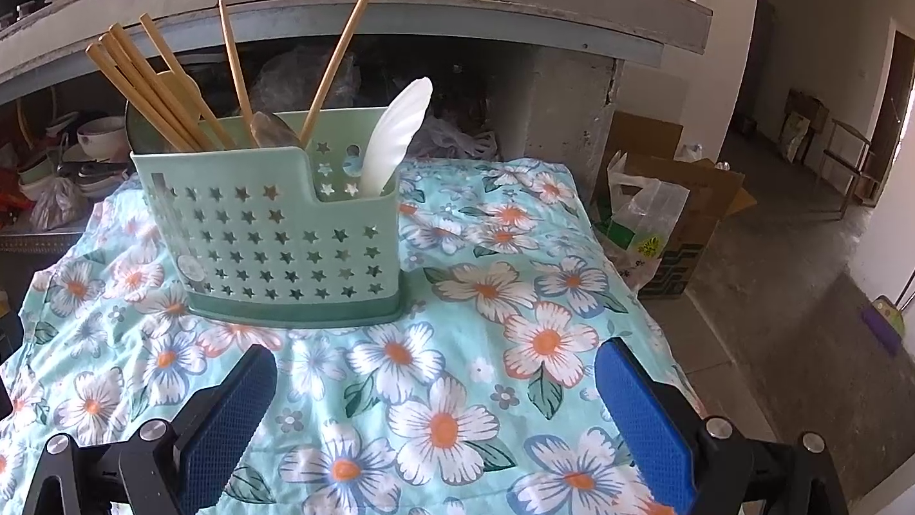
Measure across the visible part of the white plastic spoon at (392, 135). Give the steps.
Physical size ≈ 7.9 cm
Edges: (360, 196), (423, 78)
Apparent size = sqrt((423 - 360)^2 + (196 - 78)^2) = 134 px
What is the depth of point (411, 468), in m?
0.197
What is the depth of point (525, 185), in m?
0.481
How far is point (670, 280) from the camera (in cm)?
102.9
